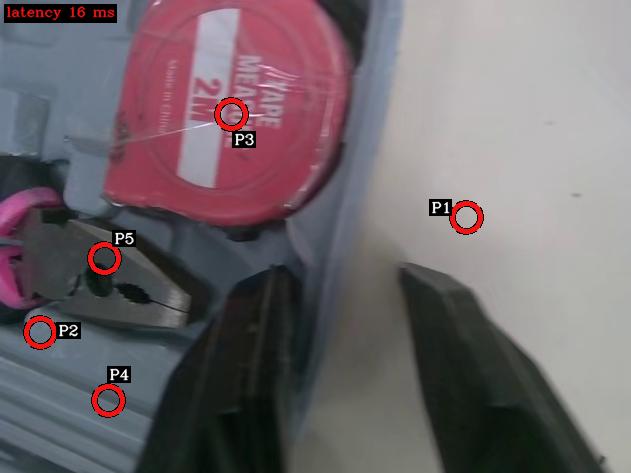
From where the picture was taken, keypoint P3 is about 3.2in away.
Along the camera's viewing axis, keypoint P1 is 3.6in out.
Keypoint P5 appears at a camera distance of 3.9in.
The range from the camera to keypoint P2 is 4.2in.
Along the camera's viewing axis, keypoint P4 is 4.0in out.
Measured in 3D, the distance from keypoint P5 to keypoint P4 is 1.5in.
